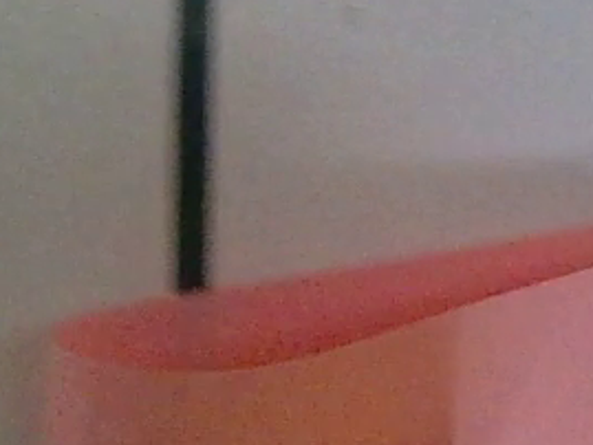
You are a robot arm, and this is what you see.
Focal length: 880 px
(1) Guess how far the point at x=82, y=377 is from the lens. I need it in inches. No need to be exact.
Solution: 3 in
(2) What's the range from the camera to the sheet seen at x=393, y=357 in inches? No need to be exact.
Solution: 4 in
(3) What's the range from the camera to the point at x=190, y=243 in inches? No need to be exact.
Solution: 3 in
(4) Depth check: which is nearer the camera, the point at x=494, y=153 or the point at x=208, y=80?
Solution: The point at x=208, y=80
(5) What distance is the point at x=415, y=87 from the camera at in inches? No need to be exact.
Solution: 4 in
